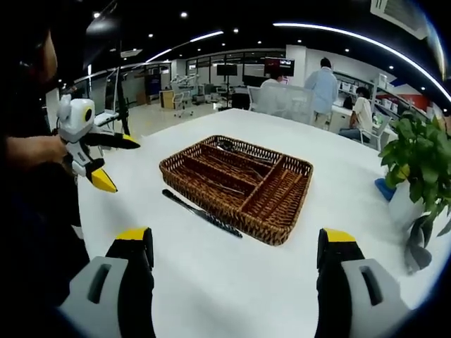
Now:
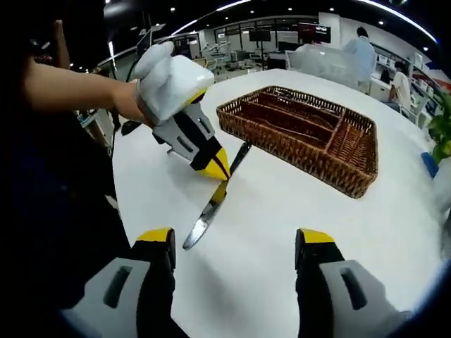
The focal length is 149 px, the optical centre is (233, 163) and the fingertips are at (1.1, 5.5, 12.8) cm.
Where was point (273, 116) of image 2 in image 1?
[208, 170]
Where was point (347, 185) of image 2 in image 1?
[263, 236]
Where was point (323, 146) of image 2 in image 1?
[242, 202]
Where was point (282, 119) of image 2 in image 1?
[215, 173]
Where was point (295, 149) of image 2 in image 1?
[216, 206]
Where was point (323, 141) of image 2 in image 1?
[246, 195]
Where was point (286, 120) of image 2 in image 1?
[218, 174]
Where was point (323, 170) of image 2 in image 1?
[240, 223]
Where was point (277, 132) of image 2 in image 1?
[201, 191]
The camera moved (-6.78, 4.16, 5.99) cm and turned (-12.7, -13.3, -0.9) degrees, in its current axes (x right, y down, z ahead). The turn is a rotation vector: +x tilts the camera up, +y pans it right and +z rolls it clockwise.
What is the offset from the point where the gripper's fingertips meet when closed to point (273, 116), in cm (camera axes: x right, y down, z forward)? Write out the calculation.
Same point in image 1: (208, 170)
Lens distortion: too large to triangulate
Depth by eye ≈ 31.6 cm
Right of the camera ≈ 8.9 cm
Down from the camera ≈ -10.7 cm
From the fingertips = (right, down, depth) − fingertips = (8.9, -10.7, 31.6) − (1.1, 5.5, 12.8) = (7.8, -16.2, 18.8) cm
Between the fingers? no
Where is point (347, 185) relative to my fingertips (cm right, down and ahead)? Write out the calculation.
Same point in image 1: (263, 236)
Lens distortion: too large to triangulate
Depth by eye ≈ 17.5 cm
Right of the camera ≈ 17.3 cm
Down from the camera ≈ 3.3 cm
From the fingertips = (right, down, depth) − fingertips = (17.3, 3.3, 17.5) − (1.1, 5.5, 12.8) = (16.2, -2.2, 4.7) cm
Between the fingers? no
